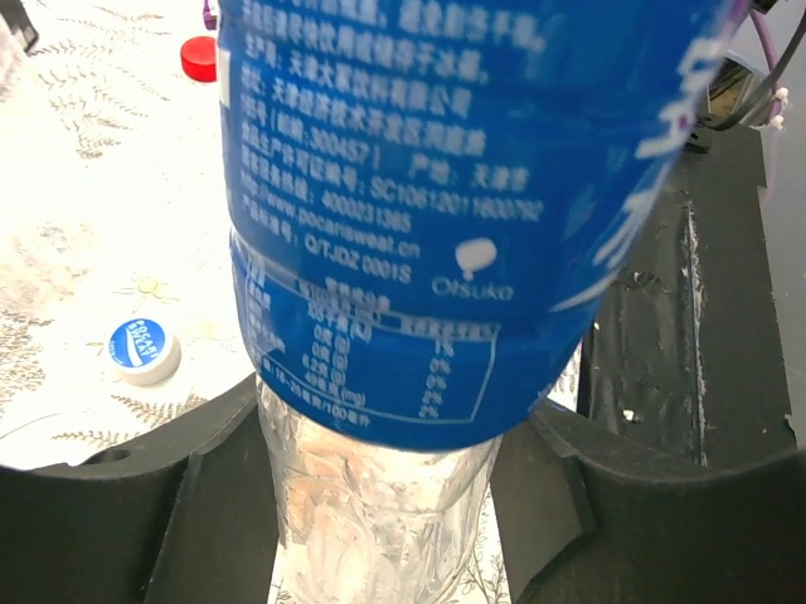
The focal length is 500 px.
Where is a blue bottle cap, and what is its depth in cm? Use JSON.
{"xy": [144, 351], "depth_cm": 22.2}
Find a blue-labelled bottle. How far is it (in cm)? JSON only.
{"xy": [446, 166], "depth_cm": 5.1}
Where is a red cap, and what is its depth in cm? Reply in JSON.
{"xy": [199, 49], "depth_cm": 32.0}
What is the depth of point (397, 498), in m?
0.09
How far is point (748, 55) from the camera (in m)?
0.44
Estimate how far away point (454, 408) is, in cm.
6.8
